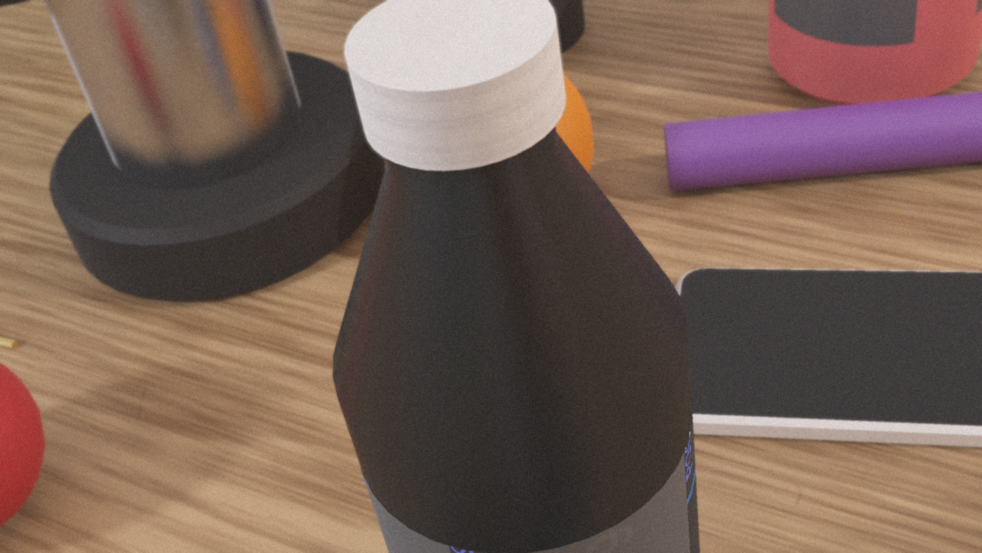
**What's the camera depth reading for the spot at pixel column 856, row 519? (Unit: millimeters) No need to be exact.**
333

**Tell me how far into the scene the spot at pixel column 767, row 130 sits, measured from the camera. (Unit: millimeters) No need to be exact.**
432

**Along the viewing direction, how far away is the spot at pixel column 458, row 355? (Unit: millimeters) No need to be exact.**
180

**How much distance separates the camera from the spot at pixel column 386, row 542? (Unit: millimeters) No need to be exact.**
225

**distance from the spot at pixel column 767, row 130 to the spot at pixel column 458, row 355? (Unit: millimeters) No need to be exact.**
280

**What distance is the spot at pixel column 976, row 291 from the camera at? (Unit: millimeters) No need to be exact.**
380

